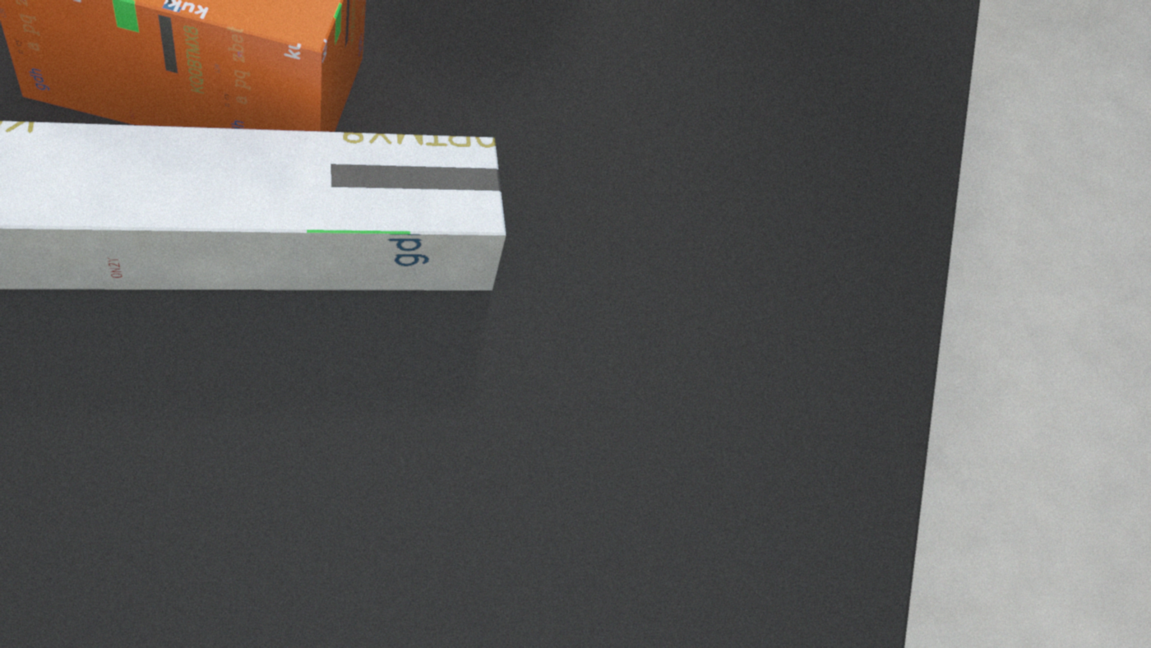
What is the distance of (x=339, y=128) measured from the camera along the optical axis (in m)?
0.48

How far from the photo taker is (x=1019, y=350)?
1.30m

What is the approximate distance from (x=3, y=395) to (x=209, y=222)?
9.1 centimetres

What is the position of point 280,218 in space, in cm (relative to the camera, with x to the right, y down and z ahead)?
(-10.4, -3.7, 40.7)

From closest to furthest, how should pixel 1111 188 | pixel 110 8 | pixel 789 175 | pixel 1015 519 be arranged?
pixel 110 8 < pixel 789 175 < pixel 1015 519 < pixel 1111 188

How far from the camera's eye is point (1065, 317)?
133.7cm

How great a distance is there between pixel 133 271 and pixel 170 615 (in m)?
0.12

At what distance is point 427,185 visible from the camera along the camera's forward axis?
42.8 centimetres

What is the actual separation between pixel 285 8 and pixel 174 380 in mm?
140

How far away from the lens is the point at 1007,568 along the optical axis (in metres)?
1.15

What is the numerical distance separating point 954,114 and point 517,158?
0.22m

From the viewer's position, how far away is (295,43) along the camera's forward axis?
411 millimetres

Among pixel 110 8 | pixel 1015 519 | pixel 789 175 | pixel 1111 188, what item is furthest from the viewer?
pixel 1111 188

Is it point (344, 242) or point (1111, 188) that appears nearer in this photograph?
point (344, 242)

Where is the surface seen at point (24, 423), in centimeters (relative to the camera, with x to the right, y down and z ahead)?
(-18.6, 3.4, 38.9)

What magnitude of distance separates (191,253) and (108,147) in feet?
0.16

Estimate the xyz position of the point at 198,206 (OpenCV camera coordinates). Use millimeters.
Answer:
(-132, -41, 403)

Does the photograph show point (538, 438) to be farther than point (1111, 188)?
No

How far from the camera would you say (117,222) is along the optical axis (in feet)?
1.29

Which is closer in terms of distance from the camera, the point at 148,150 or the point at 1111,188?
the point at 148,150

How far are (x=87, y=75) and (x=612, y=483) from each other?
9.99 inches

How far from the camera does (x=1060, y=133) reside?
1.50 m

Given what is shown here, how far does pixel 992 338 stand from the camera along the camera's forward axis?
1298 mm
